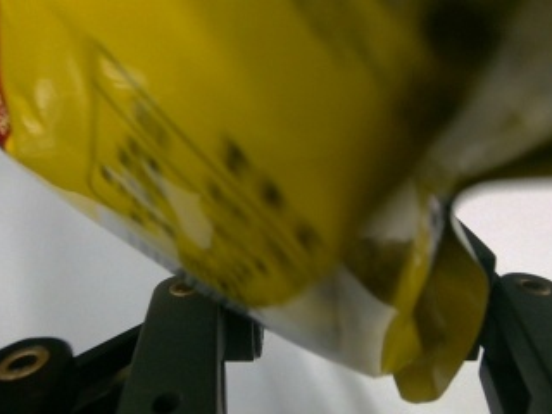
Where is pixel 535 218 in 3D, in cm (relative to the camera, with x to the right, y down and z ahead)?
(13.1, 0.6, 17.9)

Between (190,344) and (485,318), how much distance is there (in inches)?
2.14

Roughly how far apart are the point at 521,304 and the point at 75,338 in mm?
142

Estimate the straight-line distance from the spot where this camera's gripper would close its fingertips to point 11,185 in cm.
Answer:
16.1

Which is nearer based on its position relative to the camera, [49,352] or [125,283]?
[49,352]

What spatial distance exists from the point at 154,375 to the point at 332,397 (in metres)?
0.09

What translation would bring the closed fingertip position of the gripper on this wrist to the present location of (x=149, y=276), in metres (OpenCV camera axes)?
(-0.069, 0.022, 0.044)

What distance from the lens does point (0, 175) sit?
0.19 m

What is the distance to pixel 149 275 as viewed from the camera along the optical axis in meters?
0.16

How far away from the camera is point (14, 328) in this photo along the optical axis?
0.467 feet

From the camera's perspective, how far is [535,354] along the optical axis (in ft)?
0.17

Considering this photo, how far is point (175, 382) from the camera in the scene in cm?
5.2

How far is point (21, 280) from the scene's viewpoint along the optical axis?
0.15 meters

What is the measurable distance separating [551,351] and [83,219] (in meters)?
0.17

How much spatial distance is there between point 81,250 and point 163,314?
0.12 meters

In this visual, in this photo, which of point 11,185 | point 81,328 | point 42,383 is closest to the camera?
point 42,383

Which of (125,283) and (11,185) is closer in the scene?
(125,283)

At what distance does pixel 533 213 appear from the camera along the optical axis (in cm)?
18.1

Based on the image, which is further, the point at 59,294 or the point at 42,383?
the point at 59,294

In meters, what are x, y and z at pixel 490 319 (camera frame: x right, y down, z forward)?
(0.041, 0.022, 0.069)

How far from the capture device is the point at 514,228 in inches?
6.86

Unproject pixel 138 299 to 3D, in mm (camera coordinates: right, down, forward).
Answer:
(-53, 36, 150)

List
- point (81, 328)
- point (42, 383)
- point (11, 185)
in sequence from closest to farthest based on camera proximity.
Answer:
1. point (42, 383)
2. point (81, 328)
3. point (11, 185)

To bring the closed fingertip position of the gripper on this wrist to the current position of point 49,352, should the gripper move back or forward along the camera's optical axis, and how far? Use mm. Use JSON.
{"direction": "back", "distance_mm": 51}

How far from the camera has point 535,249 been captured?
16.6 centimetres

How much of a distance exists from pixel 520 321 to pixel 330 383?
86 millimetres
